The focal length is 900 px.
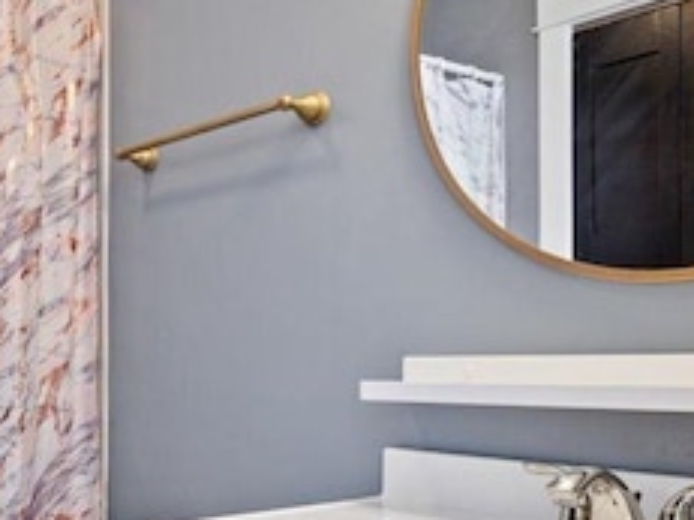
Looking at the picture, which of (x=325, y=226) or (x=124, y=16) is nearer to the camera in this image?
(x=325, y=226)

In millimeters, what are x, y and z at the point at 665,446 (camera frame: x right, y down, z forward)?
(338, 214, 1123)

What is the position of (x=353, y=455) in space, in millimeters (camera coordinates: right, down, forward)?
(2, 298, 1398)

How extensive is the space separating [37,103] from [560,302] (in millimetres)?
1153

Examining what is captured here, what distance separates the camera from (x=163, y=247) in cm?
177

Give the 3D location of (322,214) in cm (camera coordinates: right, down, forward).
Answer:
(-5, -7, 149)

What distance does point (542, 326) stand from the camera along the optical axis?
48.7 inches

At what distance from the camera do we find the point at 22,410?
68.5 inches

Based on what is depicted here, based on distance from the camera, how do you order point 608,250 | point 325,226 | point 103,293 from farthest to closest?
point 103,293
point 325,226
point 608,250

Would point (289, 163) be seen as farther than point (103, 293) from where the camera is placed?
No

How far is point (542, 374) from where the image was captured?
1182 mm

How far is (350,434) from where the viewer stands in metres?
1.41

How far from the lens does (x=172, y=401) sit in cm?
171

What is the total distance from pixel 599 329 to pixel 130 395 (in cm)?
98

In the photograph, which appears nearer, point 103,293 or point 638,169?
point 638,169

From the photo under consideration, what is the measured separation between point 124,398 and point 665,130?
1117 millimetres

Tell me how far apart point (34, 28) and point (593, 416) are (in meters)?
1.34

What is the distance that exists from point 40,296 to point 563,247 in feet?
3.45

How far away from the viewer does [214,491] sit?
1.61 m

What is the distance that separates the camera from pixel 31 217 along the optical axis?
5.91 feet

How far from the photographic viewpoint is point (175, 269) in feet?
5.69

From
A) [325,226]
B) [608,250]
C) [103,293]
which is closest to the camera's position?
[608,250]

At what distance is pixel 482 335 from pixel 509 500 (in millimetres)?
222
